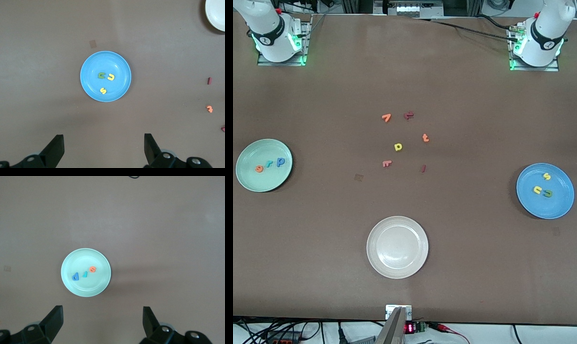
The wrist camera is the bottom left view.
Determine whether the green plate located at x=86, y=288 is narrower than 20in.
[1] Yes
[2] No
[1]

